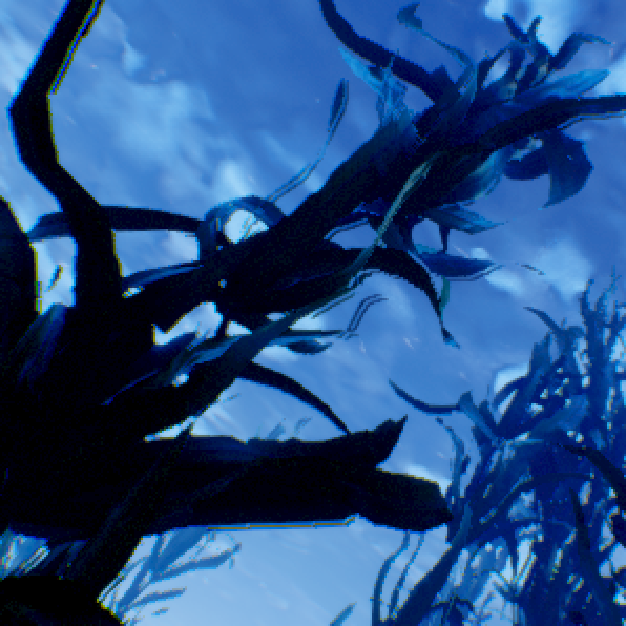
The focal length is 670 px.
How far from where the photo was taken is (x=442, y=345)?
13.3m

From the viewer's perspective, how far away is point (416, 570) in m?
19.9

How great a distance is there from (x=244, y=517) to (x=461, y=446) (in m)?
2.49

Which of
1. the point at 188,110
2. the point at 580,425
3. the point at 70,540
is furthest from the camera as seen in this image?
the point at 188,110

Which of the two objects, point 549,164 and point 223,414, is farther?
point 223,414

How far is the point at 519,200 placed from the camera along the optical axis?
33.6ft

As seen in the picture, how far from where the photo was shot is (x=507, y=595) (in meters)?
4.02

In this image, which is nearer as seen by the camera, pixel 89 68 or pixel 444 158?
pixel 444 158

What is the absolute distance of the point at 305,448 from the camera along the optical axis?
1573mm

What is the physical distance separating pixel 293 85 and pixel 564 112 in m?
9.69

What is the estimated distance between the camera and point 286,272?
5.68 feet

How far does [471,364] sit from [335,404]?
4414mm

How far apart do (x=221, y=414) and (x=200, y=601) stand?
53.3 ft

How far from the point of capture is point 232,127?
12528mm

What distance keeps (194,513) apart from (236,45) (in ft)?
35.8

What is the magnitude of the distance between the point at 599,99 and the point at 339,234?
1086 cm

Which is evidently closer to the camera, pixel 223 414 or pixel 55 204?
pixel 55 204

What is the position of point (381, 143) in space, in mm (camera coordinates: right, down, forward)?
(194, -460, 1791)

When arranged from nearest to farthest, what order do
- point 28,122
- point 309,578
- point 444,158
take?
point 28,122 → point 444,158 → point 309,578

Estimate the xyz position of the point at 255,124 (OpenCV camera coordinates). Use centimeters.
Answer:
(-94, -339, 1220)

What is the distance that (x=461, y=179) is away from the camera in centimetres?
214

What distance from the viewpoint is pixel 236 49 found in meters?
11.4

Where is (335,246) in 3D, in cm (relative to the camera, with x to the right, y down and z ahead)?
(8, -21, 213)
